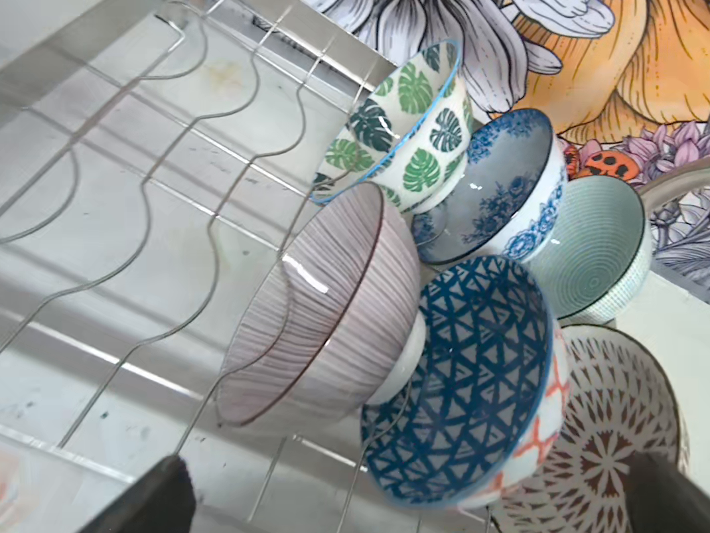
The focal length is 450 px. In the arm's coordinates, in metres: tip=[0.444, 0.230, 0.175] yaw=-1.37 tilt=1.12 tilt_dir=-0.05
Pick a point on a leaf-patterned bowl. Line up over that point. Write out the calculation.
Leaf-patterned bowl: pixel (398, 147)
Where the gripper would land: (253, 520)
Error right in the picture ≈ 0.023 m
Error up in the picture ≈ 0.142 m
Picture right, in the arm's axes = (cos(yaw), sin(yaw)) = (cos(-1.37), sin(-1.37)) = (0.199, -0.980)
Picture up, in the arm's axes = (-sin(yaw), cos(yaw)) = (0.980, 0.199)
Move = error right × picture right + error up × picture up = 0.023 × (0.199, -0.980) + 0.142 × (0.980, 0.199) = (0.144, 0.006) m
Target = tip + move = (0.444, 0.230) + (0.144, 0.006) = (0.588, 0.236) m
Length of the move = √(0.144² + 0.006²) = 0.144 m
Lined up before moving (within 0.02 m)? 0.144 ≥ 0.02, so no
